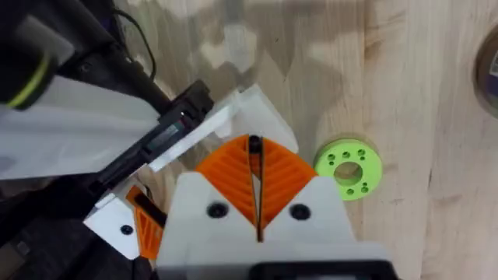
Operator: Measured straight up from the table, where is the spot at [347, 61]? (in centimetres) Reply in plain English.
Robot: Measured up from the table, the spot at [347, 61] is at 0.0 cm.
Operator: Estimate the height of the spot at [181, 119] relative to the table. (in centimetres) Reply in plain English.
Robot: Measured up from the table, the spot at [181, 119] is at 19.4 cm.
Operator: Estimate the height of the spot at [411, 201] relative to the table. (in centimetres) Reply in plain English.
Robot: Measured up from the table, the spot at [411, 201] is at 0.0 cm.
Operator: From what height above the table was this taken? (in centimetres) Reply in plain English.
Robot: The lens's height over the table is 35.8 cm.
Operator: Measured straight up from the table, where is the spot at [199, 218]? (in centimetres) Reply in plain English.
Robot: The spot at [199, 218] is 27.4 cm above the table.
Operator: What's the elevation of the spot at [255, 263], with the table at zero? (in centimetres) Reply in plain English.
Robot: Relative to the table, the height of the spot at [255, 263] is 30.0 cm.
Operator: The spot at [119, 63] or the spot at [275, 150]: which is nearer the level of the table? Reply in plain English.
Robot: The one that's lower is the spot at [119, 63].
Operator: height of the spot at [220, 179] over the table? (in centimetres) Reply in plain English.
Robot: Measured up from the table, the spot at [220, 179] is at 24.5 cm.
